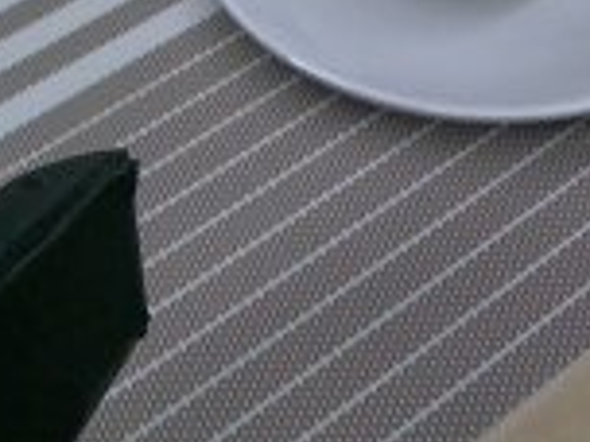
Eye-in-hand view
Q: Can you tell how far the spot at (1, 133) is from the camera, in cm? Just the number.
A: 26.6
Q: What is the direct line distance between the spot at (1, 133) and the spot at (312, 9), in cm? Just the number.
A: 9.9
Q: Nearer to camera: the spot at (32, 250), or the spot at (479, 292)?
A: spot at (32, 250)
